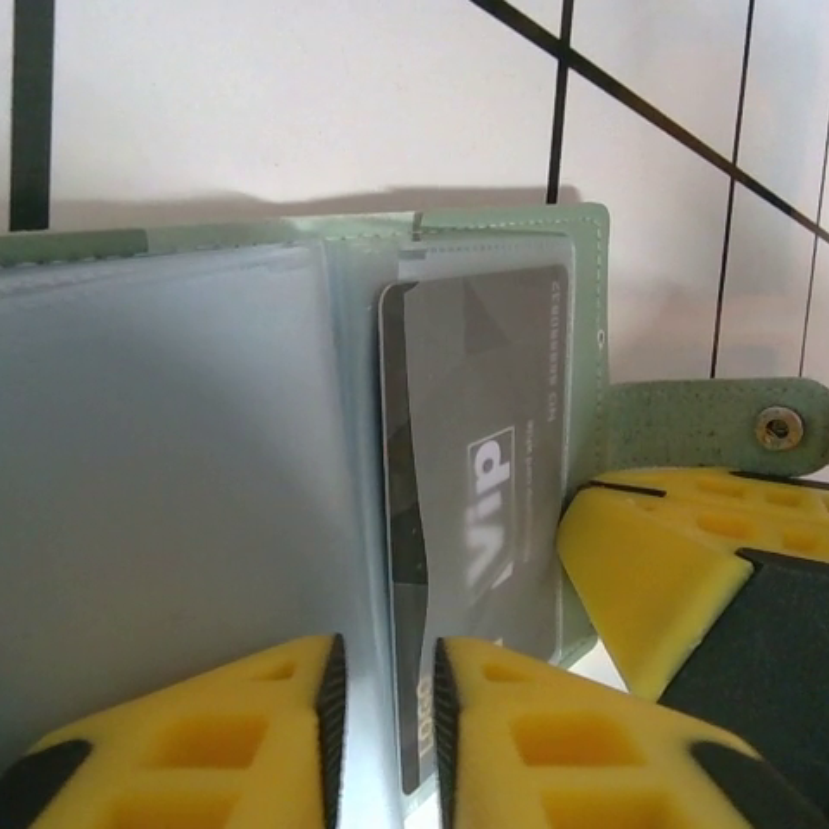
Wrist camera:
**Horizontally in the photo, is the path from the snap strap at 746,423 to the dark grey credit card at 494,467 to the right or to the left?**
left

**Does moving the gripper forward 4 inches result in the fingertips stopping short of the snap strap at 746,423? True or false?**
false

